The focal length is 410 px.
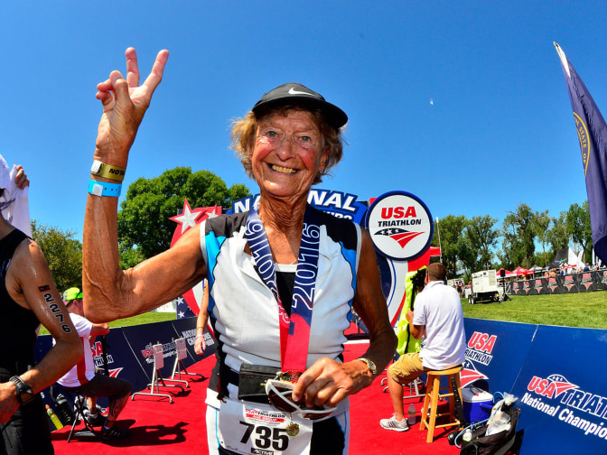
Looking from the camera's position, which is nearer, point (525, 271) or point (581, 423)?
point (581, 423)

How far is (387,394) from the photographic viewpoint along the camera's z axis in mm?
8539

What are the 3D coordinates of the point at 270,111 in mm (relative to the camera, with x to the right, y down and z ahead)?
(-154, -543, 1931)

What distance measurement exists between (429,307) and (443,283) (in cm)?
44

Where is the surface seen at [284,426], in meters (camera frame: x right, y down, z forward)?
(-0.08, 0.78, 1.62)

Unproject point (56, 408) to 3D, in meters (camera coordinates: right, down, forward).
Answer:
(-3.92, 2.88, 6.57)

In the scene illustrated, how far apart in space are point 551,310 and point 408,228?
15.8 metres

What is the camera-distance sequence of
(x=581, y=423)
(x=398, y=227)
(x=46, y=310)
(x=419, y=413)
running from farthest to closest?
(x=398, y=227) > (x=419, y=413) > (x=581, y=423) > (x=46, y=310)

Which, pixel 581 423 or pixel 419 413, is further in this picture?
pixel 419 413

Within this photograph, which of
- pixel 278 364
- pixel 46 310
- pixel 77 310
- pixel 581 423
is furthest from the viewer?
pixel 77 310

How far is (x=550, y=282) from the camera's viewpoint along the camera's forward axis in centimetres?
3363

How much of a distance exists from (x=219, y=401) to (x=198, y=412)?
269 inches

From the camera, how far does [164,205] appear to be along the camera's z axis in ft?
131

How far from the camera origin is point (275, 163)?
1.87 meters

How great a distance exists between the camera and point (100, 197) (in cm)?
141

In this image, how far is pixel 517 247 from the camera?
6270 centimetres

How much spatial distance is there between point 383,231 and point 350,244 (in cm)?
855

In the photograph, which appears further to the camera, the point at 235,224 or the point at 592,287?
the point at 592,287

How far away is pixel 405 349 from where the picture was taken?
789cm

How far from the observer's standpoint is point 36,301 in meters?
2.56

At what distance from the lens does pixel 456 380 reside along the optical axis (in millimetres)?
6052

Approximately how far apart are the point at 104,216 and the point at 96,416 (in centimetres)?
647

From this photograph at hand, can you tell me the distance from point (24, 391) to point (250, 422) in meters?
1.55
